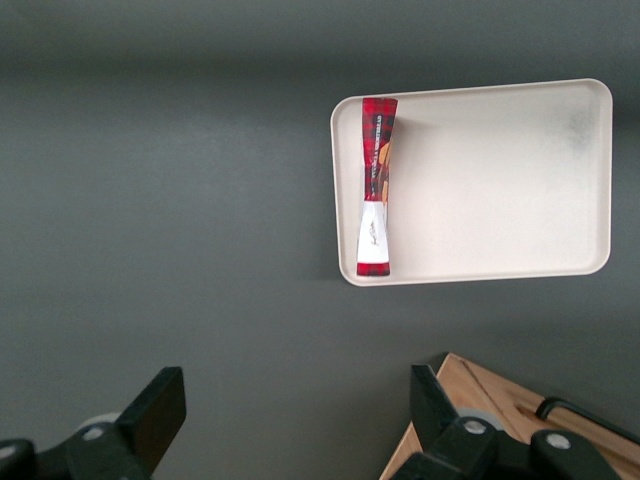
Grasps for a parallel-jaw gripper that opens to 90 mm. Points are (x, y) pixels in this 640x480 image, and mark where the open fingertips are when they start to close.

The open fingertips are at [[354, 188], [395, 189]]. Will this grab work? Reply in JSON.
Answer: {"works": true}

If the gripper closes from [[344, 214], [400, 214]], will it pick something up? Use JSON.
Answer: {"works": true}

